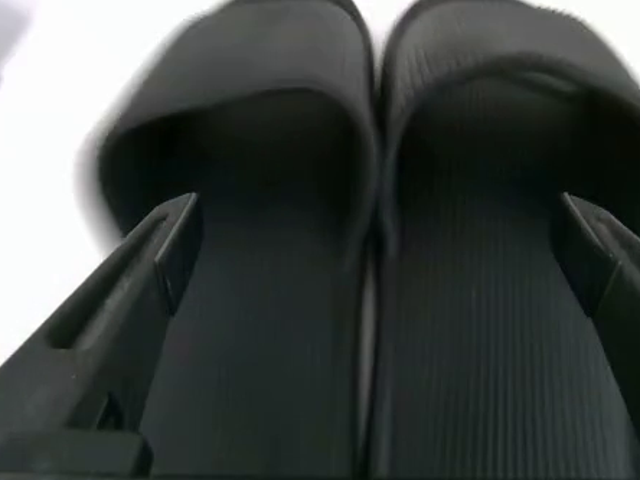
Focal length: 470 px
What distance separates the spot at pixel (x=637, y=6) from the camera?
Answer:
9.2 inches
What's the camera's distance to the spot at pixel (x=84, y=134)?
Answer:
10.6 inches
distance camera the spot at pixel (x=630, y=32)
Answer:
9.0 inches
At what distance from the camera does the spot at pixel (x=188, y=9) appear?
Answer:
10.9 inches
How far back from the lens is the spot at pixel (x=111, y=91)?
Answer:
11.0 inches
